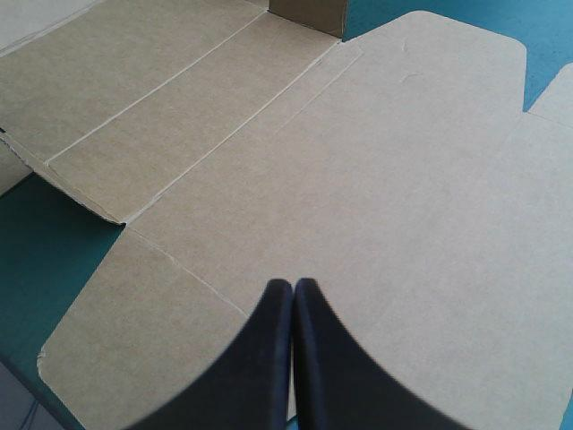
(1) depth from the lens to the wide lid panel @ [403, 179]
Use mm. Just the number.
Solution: 336
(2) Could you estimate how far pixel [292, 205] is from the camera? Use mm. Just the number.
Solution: 324
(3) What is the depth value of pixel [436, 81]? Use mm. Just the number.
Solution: 404
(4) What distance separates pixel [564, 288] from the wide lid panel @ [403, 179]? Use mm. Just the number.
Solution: 124
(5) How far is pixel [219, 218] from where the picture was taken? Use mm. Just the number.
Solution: 319
